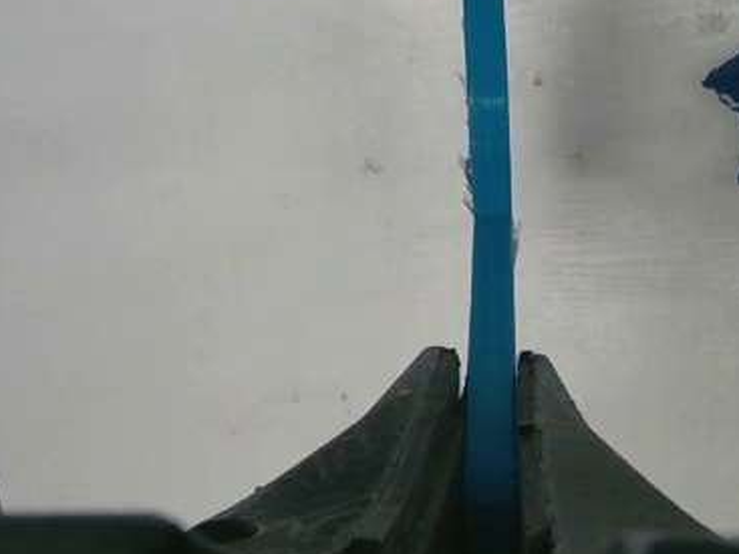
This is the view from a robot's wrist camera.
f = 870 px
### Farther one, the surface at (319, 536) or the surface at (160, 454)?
the surface at (160, 454)

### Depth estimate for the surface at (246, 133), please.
roughly 35.5 cm

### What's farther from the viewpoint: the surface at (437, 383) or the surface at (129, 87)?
the surface at (129, 87)

